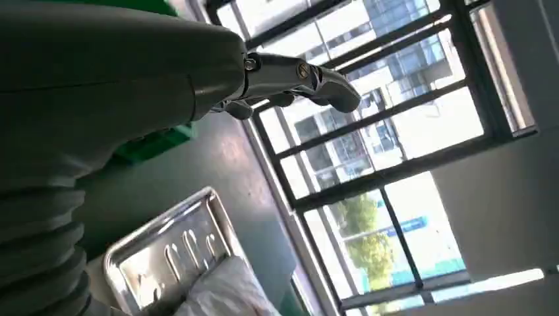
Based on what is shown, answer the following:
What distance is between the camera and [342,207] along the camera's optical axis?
2.779 metres

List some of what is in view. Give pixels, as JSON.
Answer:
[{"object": "tray", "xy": [165, 257]}]

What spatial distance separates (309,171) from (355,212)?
0.607 meters

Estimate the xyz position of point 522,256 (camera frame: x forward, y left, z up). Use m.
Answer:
(2.138, -1.823, -0.746)

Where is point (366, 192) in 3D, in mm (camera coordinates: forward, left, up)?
(2723, -787, -321)

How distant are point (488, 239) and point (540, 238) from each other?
353mm

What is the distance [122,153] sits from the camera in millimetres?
380

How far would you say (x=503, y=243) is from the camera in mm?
2160

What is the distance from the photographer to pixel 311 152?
2.867 metres

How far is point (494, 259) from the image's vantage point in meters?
2.174

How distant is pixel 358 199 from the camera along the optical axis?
2743 millimetres

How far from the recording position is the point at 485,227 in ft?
7.161

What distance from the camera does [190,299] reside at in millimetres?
339
